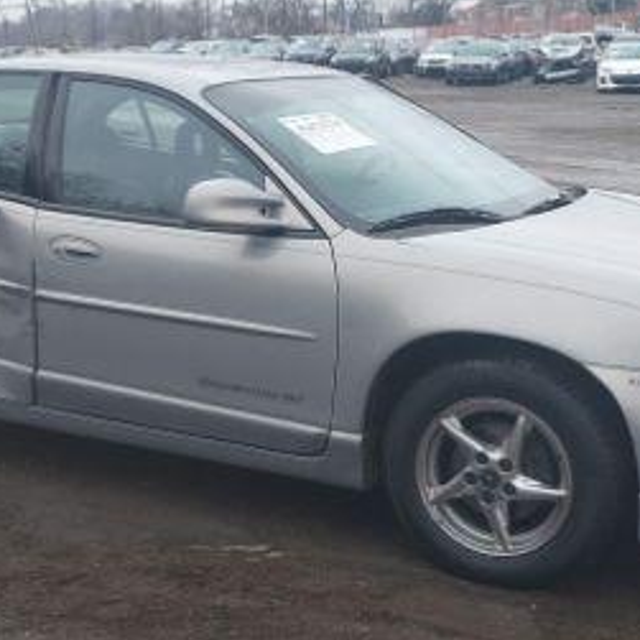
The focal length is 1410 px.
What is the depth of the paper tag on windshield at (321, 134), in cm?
480.5
